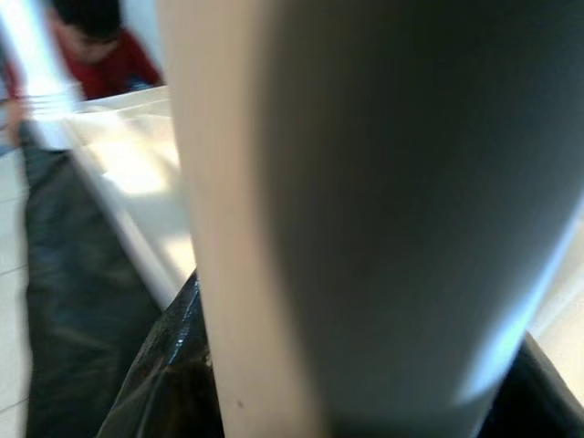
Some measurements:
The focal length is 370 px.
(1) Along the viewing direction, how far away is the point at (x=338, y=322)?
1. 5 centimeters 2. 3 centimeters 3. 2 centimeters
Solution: 1
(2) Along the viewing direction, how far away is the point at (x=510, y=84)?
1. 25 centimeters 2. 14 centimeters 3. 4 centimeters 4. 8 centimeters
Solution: 3
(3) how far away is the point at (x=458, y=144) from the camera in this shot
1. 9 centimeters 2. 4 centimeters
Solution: 2
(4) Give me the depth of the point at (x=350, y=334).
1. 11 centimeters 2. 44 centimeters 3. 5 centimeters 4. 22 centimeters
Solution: 3
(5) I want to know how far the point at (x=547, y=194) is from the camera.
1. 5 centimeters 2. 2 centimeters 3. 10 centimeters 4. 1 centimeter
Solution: 1
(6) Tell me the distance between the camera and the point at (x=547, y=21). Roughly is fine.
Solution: 4 centimeters.
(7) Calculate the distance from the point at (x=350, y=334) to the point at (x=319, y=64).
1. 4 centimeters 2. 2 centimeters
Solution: 1
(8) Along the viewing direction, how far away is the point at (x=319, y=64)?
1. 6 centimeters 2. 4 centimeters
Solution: 2
